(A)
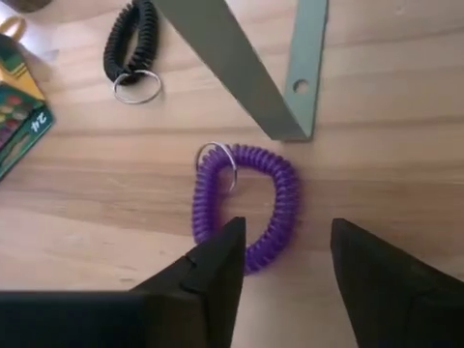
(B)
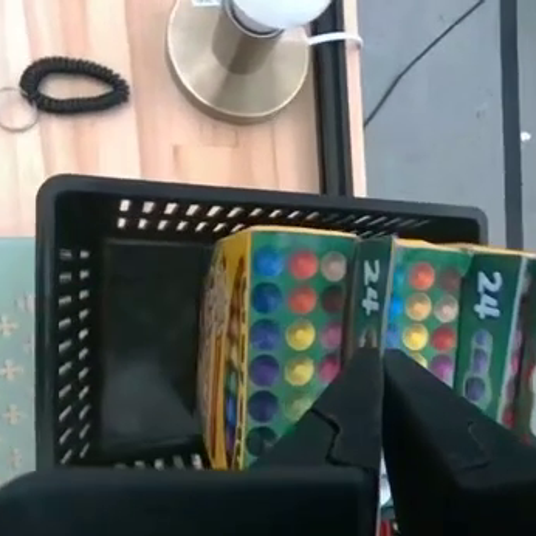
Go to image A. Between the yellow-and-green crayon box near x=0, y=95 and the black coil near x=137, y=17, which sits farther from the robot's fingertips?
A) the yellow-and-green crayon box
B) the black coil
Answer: A
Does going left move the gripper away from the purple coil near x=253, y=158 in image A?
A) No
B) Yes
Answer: A
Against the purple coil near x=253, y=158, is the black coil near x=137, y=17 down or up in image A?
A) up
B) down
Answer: A
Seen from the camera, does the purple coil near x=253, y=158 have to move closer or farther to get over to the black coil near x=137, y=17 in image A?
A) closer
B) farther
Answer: B
